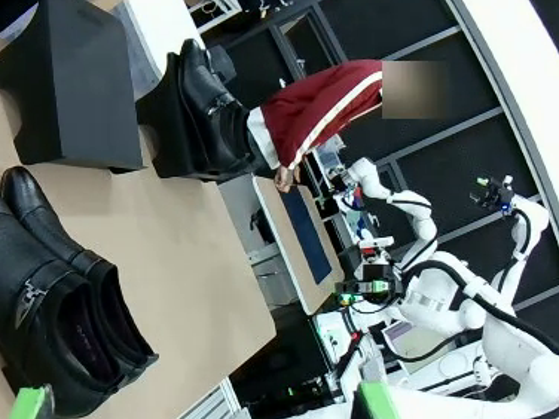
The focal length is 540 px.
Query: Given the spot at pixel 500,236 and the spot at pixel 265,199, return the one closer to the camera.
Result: Between the spot at pixel 265,199 and the spot at pixel 500,236, the nearer to the camera turns out to be the spot at pixel 265,199.
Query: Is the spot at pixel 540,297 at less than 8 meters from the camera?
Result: yes
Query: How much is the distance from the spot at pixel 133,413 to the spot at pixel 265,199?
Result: As the crow flies, the spot at pixel 133,413 to the spot at pixel 265,199 is 1.65 meters.
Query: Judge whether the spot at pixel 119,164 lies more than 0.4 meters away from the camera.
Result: yes
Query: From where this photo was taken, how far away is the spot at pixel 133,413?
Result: The z-distance from the camera to the spot at pixel 133,413 is 0.61 meters.
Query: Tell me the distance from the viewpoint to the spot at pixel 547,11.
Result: The scene depth at the spot at pixel 547,11 is 3.93 meters.
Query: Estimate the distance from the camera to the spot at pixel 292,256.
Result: Looking through the camera, the spot at pixel 292,256 is about 2.18 meters away.
